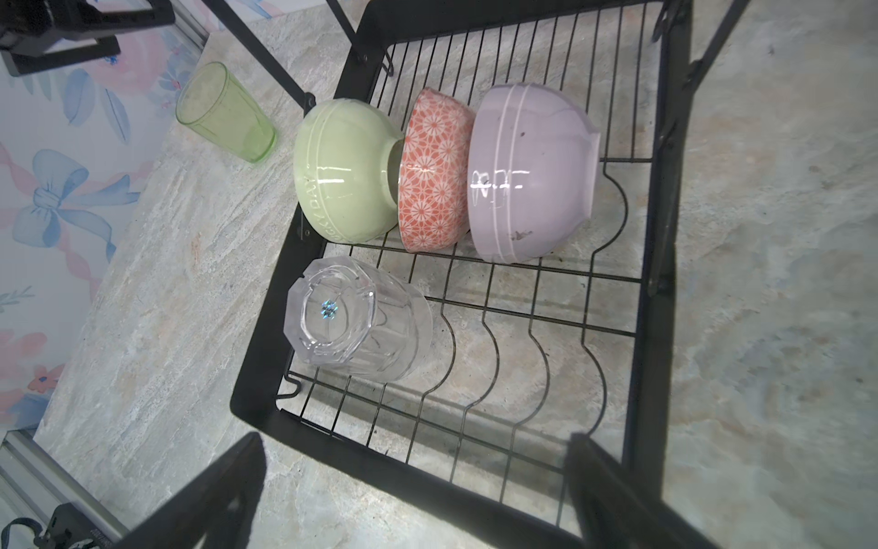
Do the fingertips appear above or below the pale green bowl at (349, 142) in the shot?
Below

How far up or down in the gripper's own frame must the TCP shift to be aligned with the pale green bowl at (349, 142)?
Up by 6.8cm

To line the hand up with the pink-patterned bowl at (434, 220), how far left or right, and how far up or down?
Right by 1.5cm and up by 2.5cm

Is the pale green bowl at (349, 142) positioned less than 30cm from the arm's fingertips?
Yes

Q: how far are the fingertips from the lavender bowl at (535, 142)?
15.3cm

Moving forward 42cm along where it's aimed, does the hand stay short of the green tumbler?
No

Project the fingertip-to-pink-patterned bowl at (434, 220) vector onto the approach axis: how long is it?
14.0cm

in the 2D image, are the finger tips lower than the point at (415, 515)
No

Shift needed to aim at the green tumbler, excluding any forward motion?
Left by 21.8cm and up by 8.8cm

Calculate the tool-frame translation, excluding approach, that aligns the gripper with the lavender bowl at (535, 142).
Right by 6.7cm and up by 7.3cm

